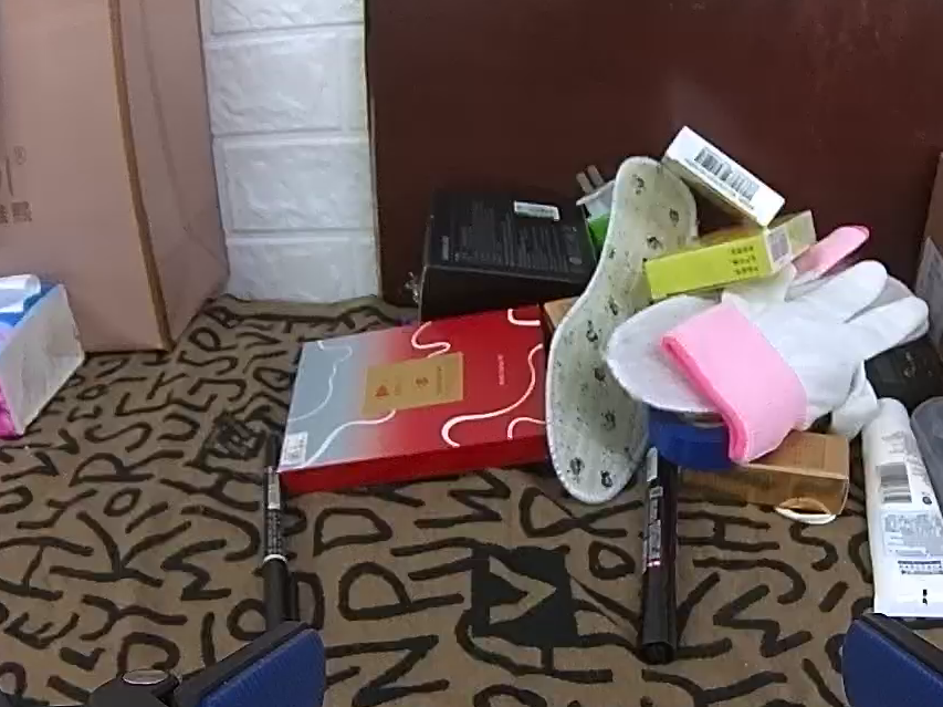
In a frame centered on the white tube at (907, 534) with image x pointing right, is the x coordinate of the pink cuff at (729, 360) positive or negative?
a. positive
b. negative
b
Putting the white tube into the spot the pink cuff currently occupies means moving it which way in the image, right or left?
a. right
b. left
b
